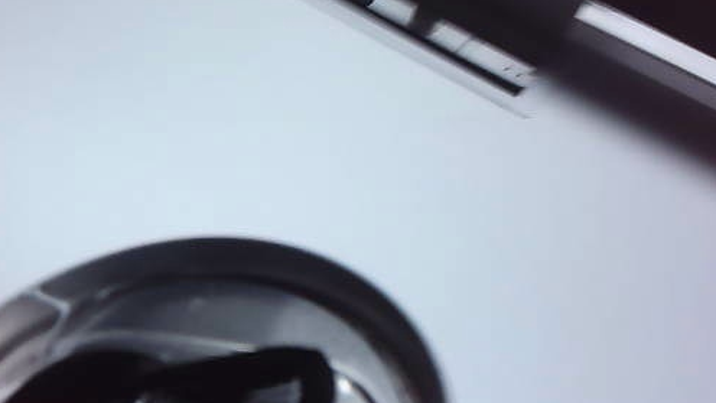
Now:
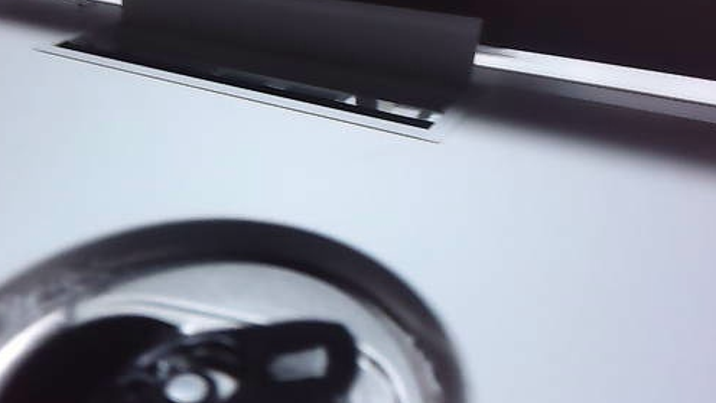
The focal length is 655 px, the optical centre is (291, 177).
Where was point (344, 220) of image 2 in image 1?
[428, 203]
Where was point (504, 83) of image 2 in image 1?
[598, 46]
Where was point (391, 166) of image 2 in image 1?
[478, 139]
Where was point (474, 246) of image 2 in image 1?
[558, 266]
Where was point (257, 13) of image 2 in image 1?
out of view
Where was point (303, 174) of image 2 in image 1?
[387, 130]
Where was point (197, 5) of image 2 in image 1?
out of view
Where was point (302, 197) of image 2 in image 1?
[385, 162]
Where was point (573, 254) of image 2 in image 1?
[653, 297]
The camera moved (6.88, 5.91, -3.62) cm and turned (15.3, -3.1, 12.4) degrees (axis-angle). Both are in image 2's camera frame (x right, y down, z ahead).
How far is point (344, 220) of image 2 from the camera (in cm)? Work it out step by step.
Same point in image 1: (428, 203)
Lens distortion: small
Corrected for the turn = (428, 203) rotated by (-15.3, 3.1, -12.4) degrees = (494, 348)
Parallax in x = 494 − 344 = 150 px
Pixels from centre = 494 − 291 = 203 px
Depth = (focal length × move right − pixels from centre × move ahead) / parallax = (655 × 6.88 − 203 × (-3.62)) / 150 = (4506.4 − (-734.86)) / 150 = 5241.26 / 150 = 34.9 cm
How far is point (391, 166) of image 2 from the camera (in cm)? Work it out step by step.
Same point in image 1: (478, 139)
Lens distortion: small
Corrected for the turn = (478, 139) rotated by (-15.3, 3.1, -12.4) degrees = (526, 270)
Parallax in x = 526 − 391 = 135 px
Pixels from centre = 526 − 291 = 235 px
Depth = (focal length × move right − pixels from centre × move ahead) / parallax = (655 × 6.88 − 235 × (-3.62)) / 135 = (4506.4 − (-850.7)) / 135 = 5357.1 / 135 = 39.7 cm
